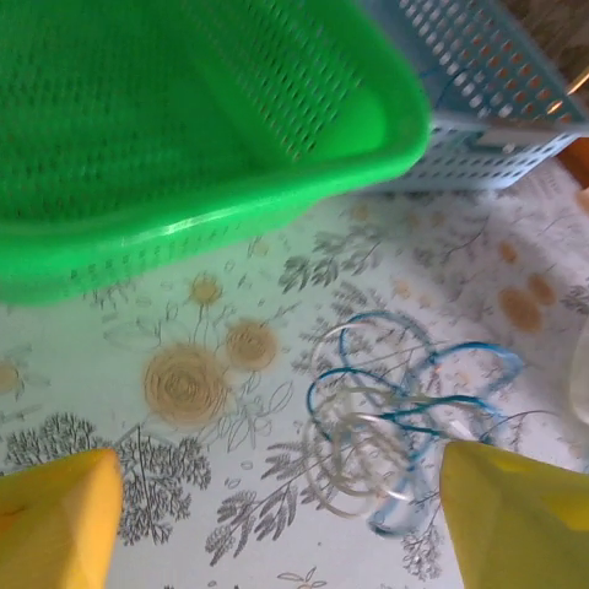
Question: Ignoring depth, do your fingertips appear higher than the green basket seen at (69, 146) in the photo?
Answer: No.

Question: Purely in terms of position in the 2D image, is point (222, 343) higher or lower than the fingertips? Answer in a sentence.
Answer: In the 2D image, point (222, 343) appears higher than the fingertips.

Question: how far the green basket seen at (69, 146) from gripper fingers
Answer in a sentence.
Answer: That's about 9.3 inches.

